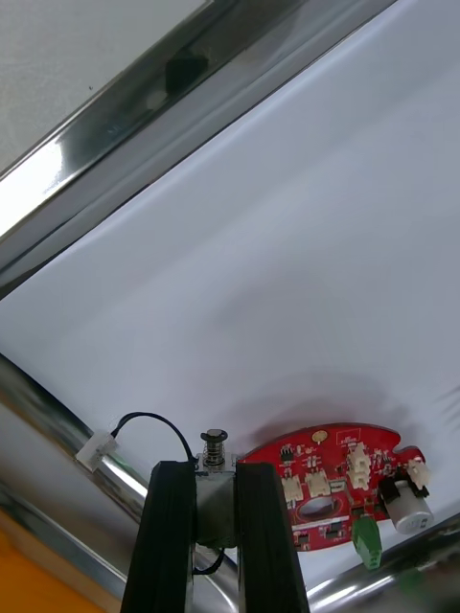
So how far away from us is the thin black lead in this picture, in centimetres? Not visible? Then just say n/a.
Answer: 15.4 centimeters.
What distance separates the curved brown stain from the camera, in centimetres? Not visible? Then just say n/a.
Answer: n/a
